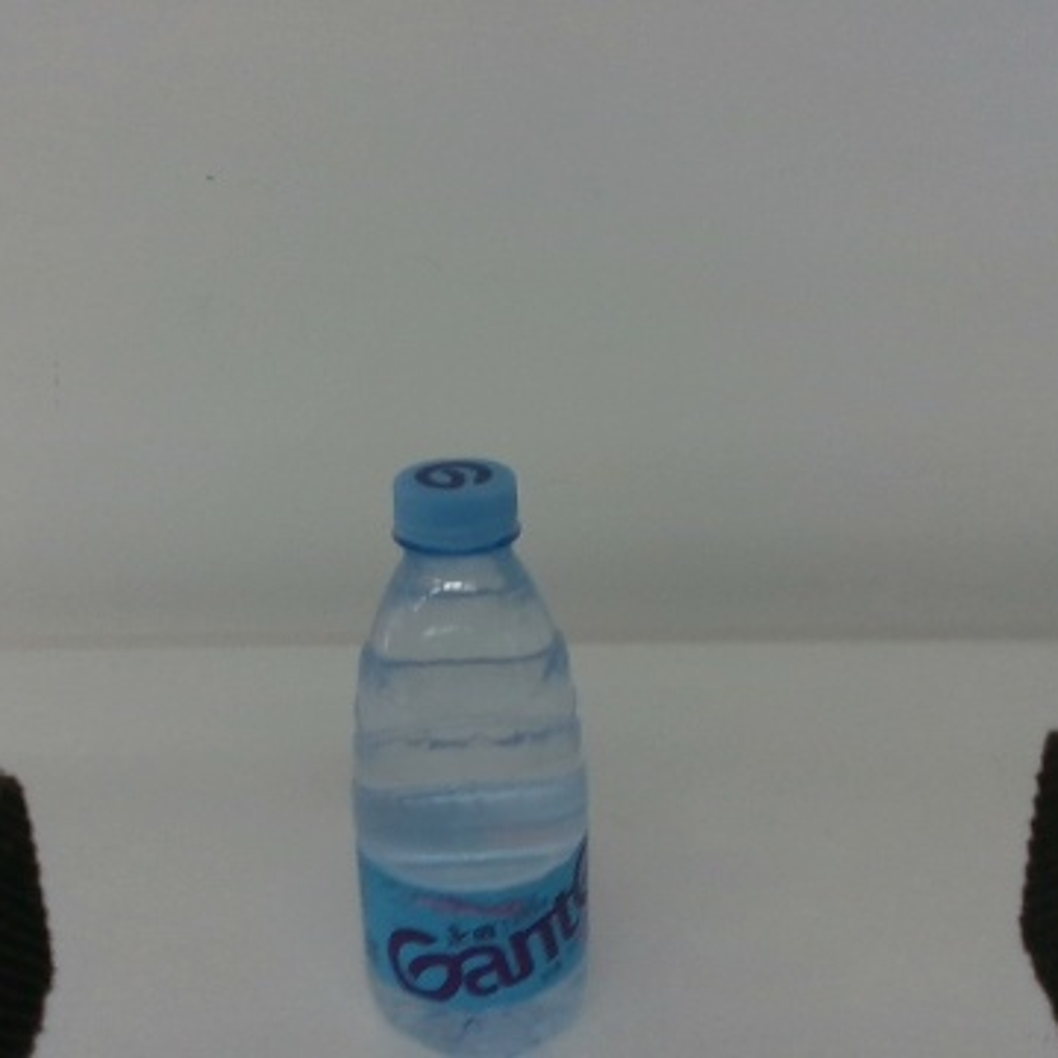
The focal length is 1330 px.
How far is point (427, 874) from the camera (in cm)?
34.3
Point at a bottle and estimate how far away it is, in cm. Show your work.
Pixel: (471, 765)
Edge pixels: (357, 756), (580, 756)
Size in the image = 580 - 357 = 223 px
Real size: about 5.8 cm
Distance from the camera = focal length * real size / size in the image = 1330 * 5.8 / 223 = 34.6 cm
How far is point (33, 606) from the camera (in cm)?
67.0
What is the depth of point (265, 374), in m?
0.620
